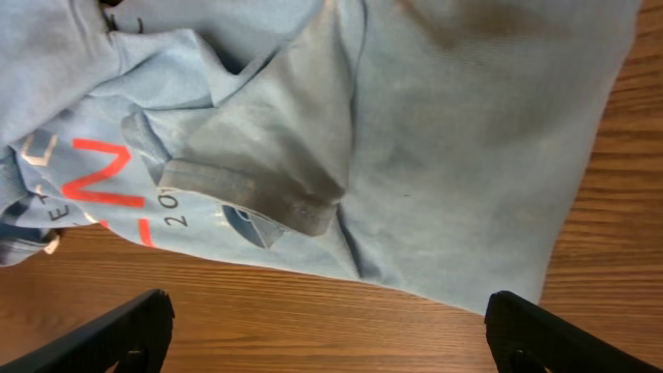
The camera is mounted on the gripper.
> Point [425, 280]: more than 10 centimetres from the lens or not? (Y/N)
Y
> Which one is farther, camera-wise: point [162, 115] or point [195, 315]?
point [195, 315]
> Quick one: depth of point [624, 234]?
approx. 15.7 centimetres
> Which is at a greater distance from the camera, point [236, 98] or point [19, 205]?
point [19, 205]
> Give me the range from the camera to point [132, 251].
approx. 28.0 centimetres
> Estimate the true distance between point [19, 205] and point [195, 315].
approx. 15.9 centimetres
